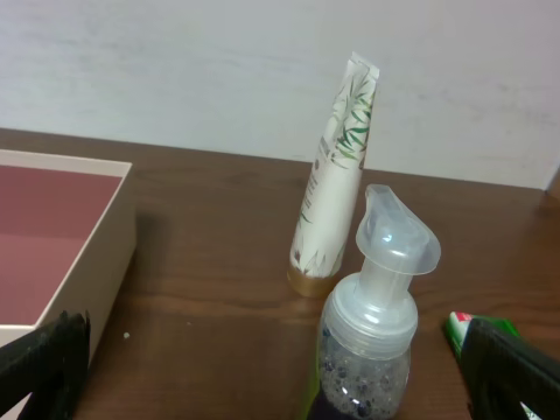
lateral move to align with the bottle at (369, 315) - right: 41mm
lateral move to align with the white leaf-printed tube at (328, 205) - right: 42mm
fingertips to the white leaf-printed tube at (328, 205) along approach axis - 205mm
remaining stroke from the gripper tips to the bottle at (369, 315) - 60mm
